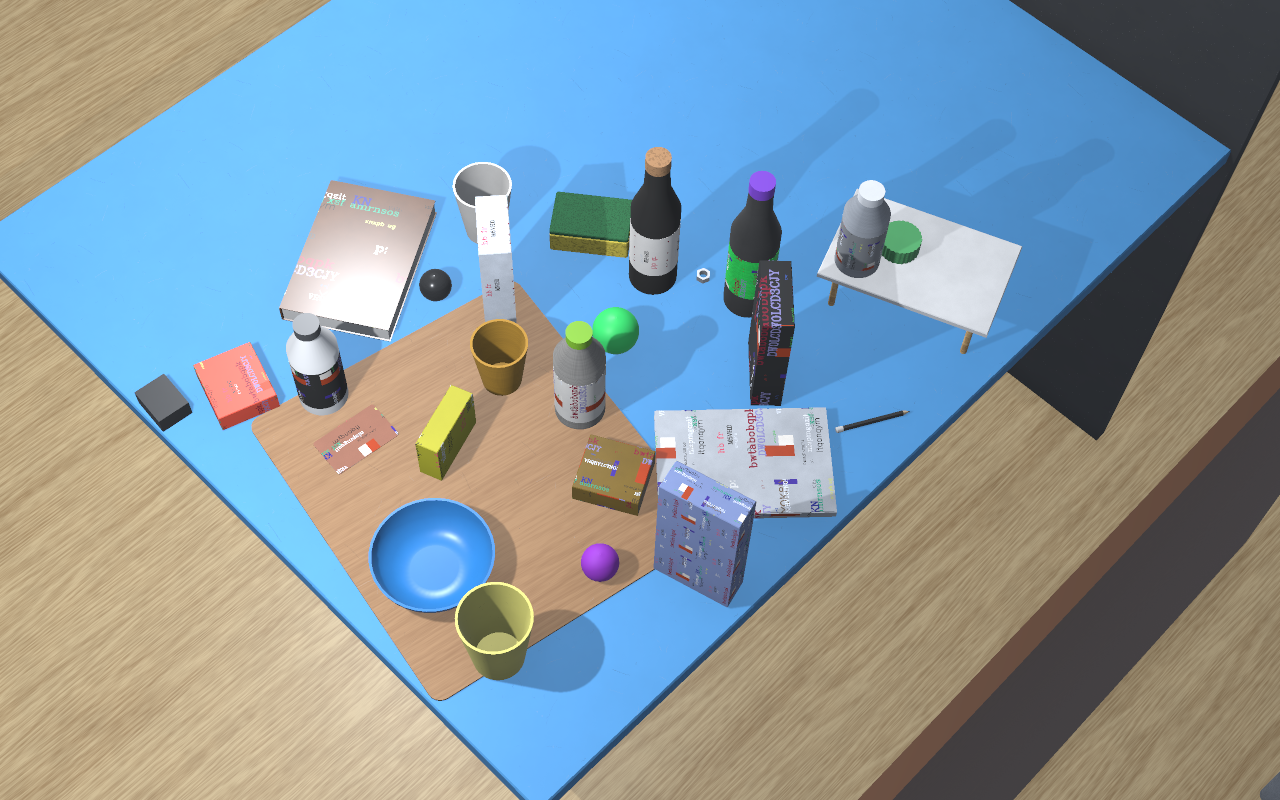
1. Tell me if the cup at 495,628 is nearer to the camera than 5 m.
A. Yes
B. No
A
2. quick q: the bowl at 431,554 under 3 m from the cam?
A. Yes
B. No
A
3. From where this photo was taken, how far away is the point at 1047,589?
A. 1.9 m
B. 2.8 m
B
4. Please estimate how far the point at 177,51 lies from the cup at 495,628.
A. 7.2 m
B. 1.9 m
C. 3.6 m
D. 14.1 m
B
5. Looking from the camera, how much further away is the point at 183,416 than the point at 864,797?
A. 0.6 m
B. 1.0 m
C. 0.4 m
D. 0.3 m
A
